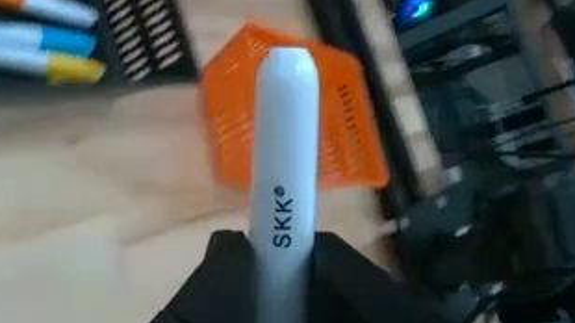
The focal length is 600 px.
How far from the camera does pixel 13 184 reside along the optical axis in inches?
11.46

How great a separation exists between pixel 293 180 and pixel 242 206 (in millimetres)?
335

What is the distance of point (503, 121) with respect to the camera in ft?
9.973

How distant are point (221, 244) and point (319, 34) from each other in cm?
53.0

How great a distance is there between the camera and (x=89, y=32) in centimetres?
36.0

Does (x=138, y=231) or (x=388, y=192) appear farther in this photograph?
(x=388, y=192)

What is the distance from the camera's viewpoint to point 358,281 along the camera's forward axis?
0.282 feet

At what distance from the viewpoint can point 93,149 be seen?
338mm

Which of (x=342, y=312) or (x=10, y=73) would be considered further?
(x=10, y=73)

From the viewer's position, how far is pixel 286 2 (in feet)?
1.881

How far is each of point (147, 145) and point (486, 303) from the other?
0.405 m

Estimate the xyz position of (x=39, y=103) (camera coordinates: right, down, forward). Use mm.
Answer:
(-136, -32, 318)

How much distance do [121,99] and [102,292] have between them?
0.122m

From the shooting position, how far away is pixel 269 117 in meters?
0.098

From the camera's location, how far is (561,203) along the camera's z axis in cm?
52.0

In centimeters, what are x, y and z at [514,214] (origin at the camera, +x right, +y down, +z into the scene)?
(19.4, 4.5, 53.8)

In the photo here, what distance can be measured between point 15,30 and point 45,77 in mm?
30

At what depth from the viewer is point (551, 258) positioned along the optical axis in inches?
19.87

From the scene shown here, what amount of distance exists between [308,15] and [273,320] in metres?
0.534

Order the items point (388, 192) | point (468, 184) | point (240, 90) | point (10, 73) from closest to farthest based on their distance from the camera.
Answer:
point (10, 73) < point (240, 90) < point (388, 192) < point (468, 184)

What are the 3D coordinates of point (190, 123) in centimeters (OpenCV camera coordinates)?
(-6.8, -2.6, 41.2)

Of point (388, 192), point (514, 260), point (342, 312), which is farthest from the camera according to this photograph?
point (388, 192)
